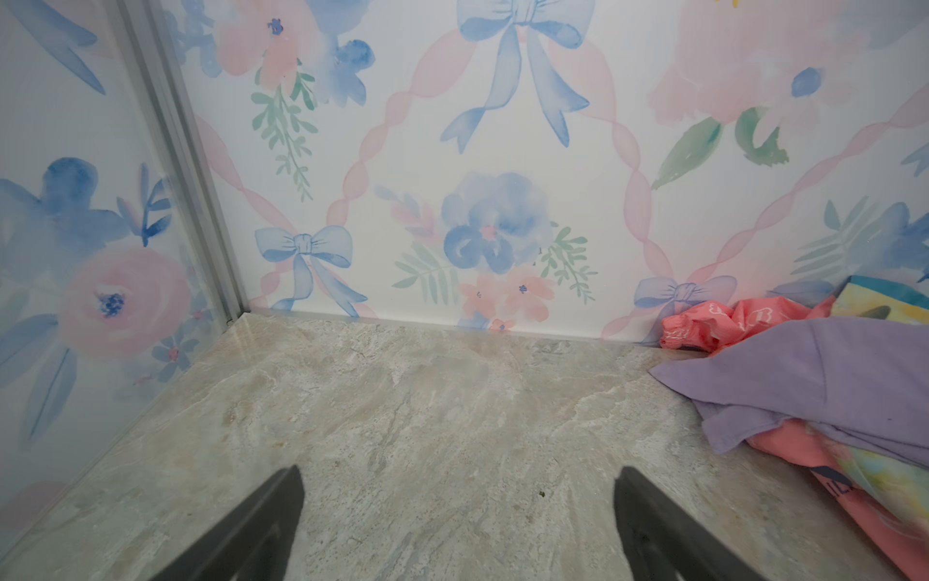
how far do I still have to push forward to be even with the lilac cloth near (837, 372)
I need it in centimeters. Digits only.
16.3
How far should the hand move laterally to line up with the lilac cloth near (837, 372)? I need it in centimeters.
33.8 to the right
